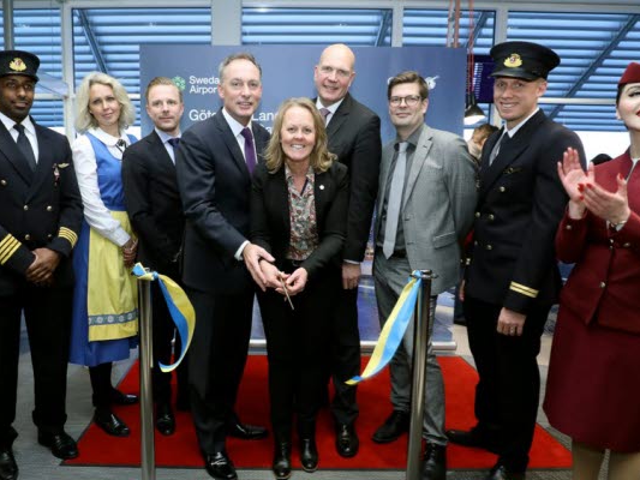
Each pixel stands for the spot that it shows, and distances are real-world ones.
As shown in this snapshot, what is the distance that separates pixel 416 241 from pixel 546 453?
1328mm

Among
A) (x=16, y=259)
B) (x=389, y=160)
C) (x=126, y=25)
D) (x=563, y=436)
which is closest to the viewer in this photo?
(x=16, y=259)

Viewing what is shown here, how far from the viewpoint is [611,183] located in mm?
1947

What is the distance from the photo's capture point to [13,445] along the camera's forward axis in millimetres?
2666

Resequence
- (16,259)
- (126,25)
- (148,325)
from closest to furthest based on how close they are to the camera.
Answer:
(148,325), (16,259), (126,25)

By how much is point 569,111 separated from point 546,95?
0.45m

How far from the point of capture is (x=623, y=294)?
1.86 metres

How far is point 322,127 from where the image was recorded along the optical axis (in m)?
2.28

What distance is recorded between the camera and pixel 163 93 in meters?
2.79

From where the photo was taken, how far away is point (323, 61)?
8.46 feet

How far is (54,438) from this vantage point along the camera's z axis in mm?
2548

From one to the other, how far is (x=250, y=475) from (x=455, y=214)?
58.9 inches

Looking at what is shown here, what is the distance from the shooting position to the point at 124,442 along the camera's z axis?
8.92 ft

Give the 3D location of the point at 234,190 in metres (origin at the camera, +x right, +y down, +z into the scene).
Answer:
(-0.37, -0.22, 2.37)

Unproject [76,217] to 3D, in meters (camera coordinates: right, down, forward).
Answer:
(-1.15, -0.11, 2.51)

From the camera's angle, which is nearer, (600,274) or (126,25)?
(600,274)

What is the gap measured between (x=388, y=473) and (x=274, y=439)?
1.77 ft

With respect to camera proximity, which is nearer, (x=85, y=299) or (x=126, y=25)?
(x=85, y=299)

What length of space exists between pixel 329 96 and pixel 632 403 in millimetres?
1679

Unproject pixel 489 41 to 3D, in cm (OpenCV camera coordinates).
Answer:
(222, -263, 759)

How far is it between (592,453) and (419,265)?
926 mm

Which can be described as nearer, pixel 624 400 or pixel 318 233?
pixel 624 400

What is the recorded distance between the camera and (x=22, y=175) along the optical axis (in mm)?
2291
